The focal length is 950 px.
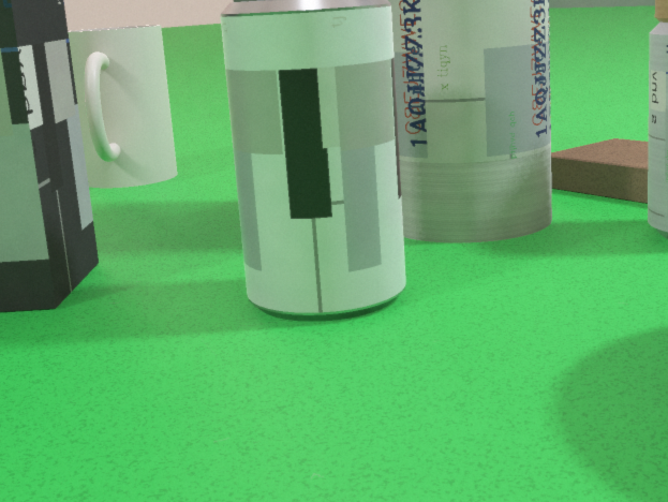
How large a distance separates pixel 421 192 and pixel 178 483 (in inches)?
9.67

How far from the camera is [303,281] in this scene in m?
0.36

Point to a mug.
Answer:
(124, 105)

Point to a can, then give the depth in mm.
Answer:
(316, 153), 347 mm

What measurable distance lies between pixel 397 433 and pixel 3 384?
144 millimetres

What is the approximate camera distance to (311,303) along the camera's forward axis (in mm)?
363

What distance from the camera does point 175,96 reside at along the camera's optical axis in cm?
129.3

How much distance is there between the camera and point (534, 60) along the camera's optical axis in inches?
17.80

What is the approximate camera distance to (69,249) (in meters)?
0.43

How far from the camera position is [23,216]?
0.40 m

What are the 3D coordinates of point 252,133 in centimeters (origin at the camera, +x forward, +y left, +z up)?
(35.4, 3.0, 4.4)

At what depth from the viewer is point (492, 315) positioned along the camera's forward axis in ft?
1.18

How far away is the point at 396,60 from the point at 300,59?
0.13 meters

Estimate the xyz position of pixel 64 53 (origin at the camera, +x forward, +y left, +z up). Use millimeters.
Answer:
(438, 124, 91)

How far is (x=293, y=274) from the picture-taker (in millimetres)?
362

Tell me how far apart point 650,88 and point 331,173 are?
0.580ft
